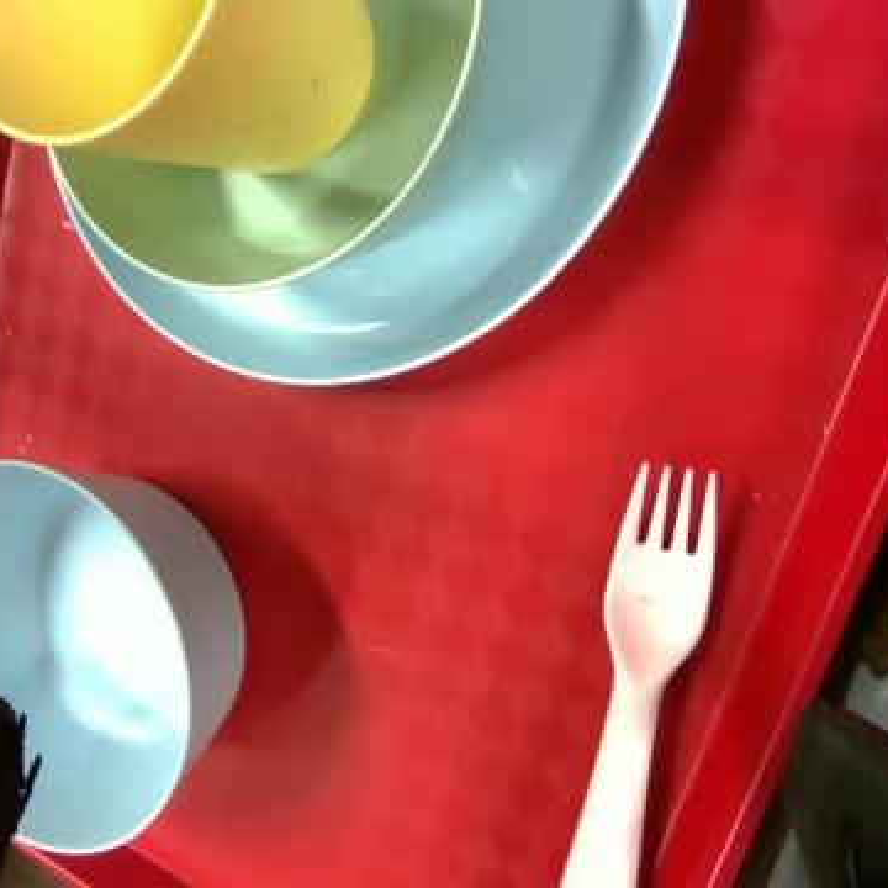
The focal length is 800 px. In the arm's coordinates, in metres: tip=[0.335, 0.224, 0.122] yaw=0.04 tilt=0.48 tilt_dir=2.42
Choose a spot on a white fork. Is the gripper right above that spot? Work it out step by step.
White fork: at (659, 580)
Where the gripper would land: (574, 528)
Gap right in the image ≈ 0.023 m
Gap up in the image ≈ -0.011 m
Image right, in the arm's axes = (cos(yaw), sin(yaw)) = (cos(0.04), sin(0.04)) = (0.999, 0.040)
Image up, in the arm's axes = (-sin(yaw), cos(yaw)) = (-0.040, 0.999)
Move = gap right * image right + gap up * image up = 0.023 * (0.999, 0.040) + (-0.011) * (-0.040, 0.999) = (0.023, -0.010) m
Goal = tip + move = (0.335, 0.224) + (0.023, -0.010) = (0.358, 0.214) m
Distance to move = sqrt(0.023^2 + (-0.010)^2) = 0.025 m
Lined up (within 0.02 m)? 0.025 >= 0.02, so no
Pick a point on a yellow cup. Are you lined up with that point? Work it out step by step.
Yellow cup: at (181, 82)
Where the gripper would land: (574, 528)
Gap right in the image ≈ -0.057 m
Gap up in the image ≈ 0.093 m
Image right, in the arm's axes = (cos(yaw), sin(yaw)) = (cos(0.04), sin(0.04)) = (0.999, 0.040)
Image up, in the arm's axes = (-sin(yaw), cos(yaw)) = (-0.040, 0.999)
Move = gap right * image right + gap up * image up = -0.057 * (0.999, 0.040) + 0.093 * (-0.040, 0.999) = (-0.061, 0.091) m
Goal = tip + move = (0.335, 0.224) + (-0.061, 0.091) = (0.274, 0.315) m
Distance to move = sqrt((-0.061)^2 + 0.091^2) = 0.110 m
Lined up (within 0.02 m)? 0.110 >= 0.02, so no
